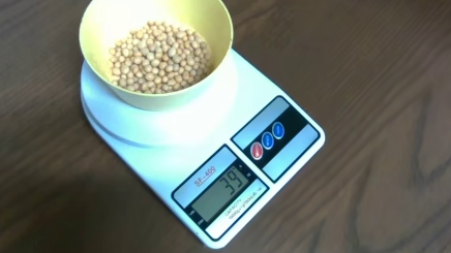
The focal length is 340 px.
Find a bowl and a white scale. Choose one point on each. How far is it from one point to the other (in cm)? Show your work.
Bowl: pixel (121, 9), depth ≈ 29.0 cm
White scale: pixel (215, 151), depth ≈ 29.4 cm
Offset across the image ≈ 14.7 cm
Depth offset = 29.4 - 29.0 = 0.4 cm
Straight-line distance = √(offset across the image² + depth offset²) = √(14.7² + 0.4²) = 14.7 cm
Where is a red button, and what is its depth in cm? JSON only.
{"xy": [257, 149], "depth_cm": 29.8}
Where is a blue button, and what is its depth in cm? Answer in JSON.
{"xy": [277, 128], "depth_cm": 30.5}
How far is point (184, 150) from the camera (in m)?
0.29
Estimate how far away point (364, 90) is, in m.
0.34
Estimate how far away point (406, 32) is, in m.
0.37
